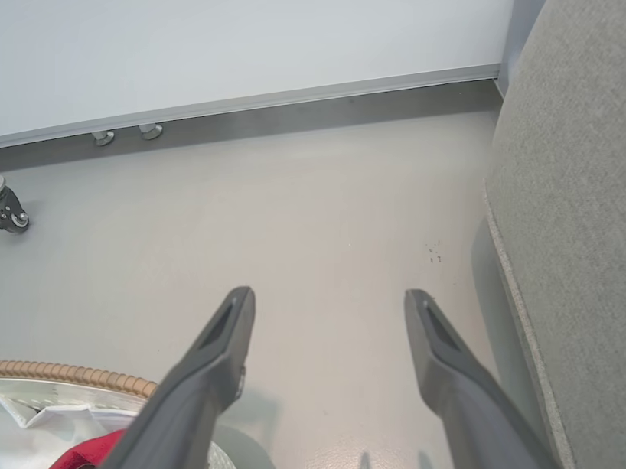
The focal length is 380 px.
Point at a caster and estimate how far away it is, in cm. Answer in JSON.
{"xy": [7, 216], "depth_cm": 53.0}
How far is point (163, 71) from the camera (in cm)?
49.7
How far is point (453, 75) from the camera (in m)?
0.495
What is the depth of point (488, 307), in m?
0.379
